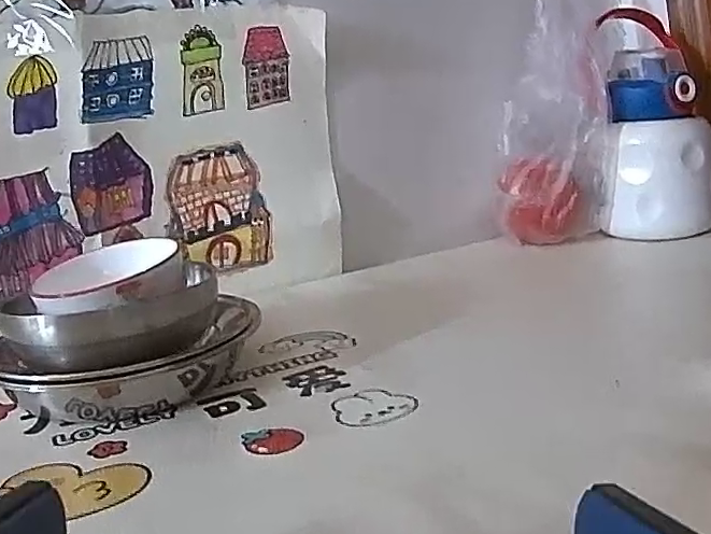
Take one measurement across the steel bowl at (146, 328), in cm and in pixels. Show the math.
Real size ~ 11.1 cm
Edges: (12, 345), (216, 303)
Apparent size = sqrt((216 - 12)**2 + (345 - 303)**2) = 208 px
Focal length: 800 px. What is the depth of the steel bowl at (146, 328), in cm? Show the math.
Depth = focal length * real size / apparent size = 800 * 11.1 / 208 = 42.7 cm
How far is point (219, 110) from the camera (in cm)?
58.3
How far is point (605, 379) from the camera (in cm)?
36.8
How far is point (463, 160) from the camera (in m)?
0.678
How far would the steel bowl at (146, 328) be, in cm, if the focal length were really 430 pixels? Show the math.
Depth = focal length * real size / apparent size = 430 * 11.1 / 208 = 22.9 cm
